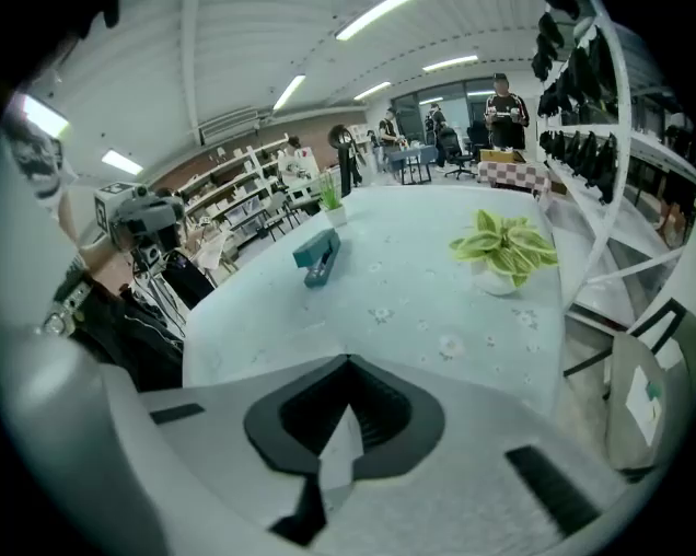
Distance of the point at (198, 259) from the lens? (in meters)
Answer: Looks like 1.211 meters.
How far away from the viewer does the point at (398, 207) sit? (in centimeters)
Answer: Somewhere near 40.1 centimeters.
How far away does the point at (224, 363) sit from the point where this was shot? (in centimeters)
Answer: Around 19.7 centimeters.
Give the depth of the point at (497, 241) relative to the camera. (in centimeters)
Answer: 11.6 centimeters.
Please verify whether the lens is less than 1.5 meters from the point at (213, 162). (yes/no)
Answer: no
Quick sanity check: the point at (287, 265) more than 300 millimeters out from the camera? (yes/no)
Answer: yes
